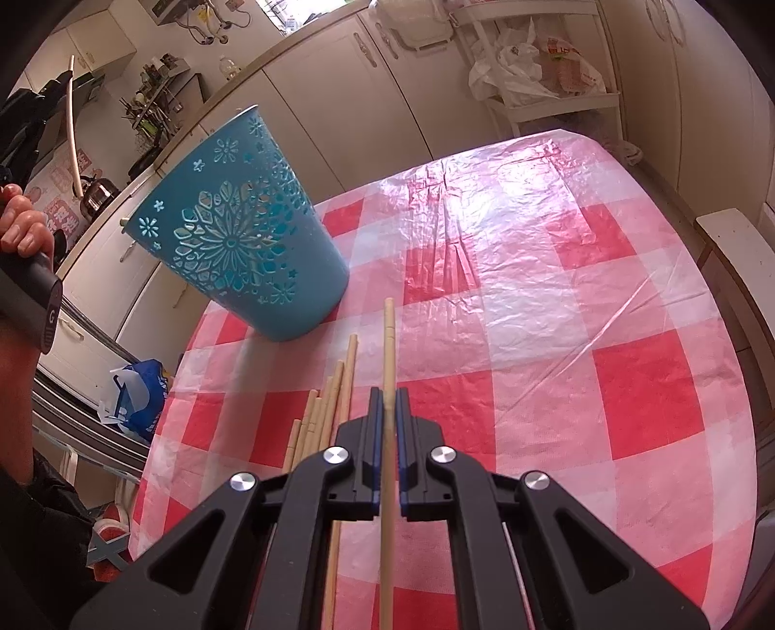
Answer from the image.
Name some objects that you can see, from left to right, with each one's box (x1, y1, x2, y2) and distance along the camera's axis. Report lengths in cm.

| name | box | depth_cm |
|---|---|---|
| white cabinet | [117, 263, 209, 375] | 100.3 |
| blue bucket | [124, 107, 349, 341] | 14.8 |
| white cabinet | [158, 125, 207, 175] | 84.8 |
| white cabinet | [201, 71, 343, 204] | 104.2 |
| white cabinet | [265, 16, 431, 190] | 71.9 |
| white cabinet | [358, 9, 498, 159] | 68.8 |

